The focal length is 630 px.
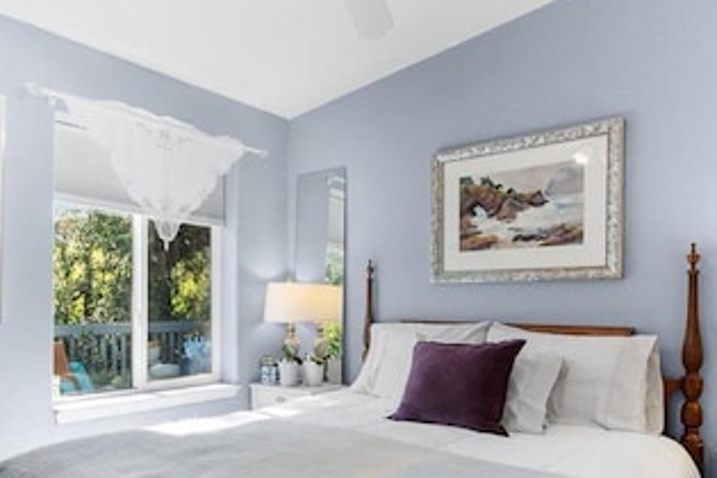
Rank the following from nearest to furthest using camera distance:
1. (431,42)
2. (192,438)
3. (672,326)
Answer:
(192,438)
(672,326)
(431,42)

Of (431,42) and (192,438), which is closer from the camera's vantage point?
(192,438)

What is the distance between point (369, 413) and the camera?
111 inches

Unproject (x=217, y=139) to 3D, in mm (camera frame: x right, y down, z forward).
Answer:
(-881, -596, 3817)

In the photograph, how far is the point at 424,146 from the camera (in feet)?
12.7

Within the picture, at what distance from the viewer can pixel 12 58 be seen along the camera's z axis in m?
2.78

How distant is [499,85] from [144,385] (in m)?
2.56

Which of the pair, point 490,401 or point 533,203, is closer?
point 490,401

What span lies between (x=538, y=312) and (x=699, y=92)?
3.81ft

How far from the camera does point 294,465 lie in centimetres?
177

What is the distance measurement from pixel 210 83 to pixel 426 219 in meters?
1.52

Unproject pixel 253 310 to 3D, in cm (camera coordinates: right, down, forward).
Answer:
(-71, 48, 410)

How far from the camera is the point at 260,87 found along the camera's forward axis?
13.1ft

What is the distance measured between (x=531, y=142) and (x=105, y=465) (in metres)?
2.64

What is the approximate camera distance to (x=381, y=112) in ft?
13.3

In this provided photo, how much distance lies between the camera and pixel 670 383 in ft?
9.79

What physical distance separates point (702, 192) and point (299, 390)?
87.1 inches

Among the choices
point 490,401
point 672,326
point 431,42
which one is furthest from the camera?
point 431,42

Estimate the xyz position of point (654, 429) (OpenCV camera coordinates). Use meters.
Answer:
(1.18, 0.80, 2.83)

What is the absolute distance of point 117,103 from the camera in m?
3.22

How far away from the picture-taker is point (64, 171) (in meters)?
3.05

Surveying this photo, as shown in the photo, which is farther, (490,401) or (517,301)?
(517,301)

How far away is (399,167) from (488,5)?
3.15 feet
